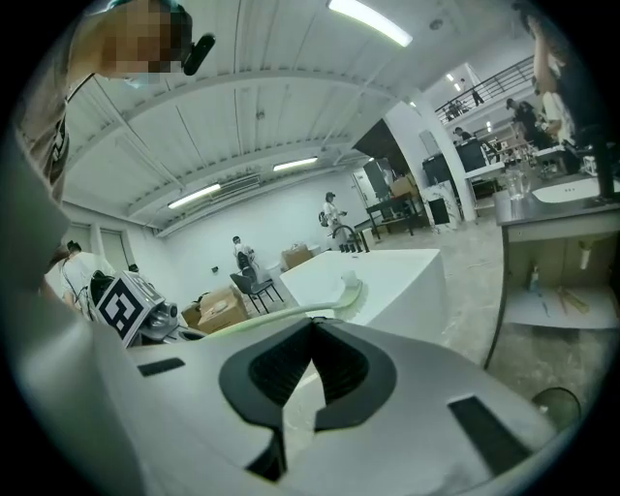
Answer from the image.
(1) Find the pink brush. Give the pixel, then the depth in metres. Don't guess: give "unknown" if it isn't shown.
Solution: unknown
(2) Find the tub and give the pixel. Don't guess: give "unknown" if it isn't shown.
Solution: <397, 275>
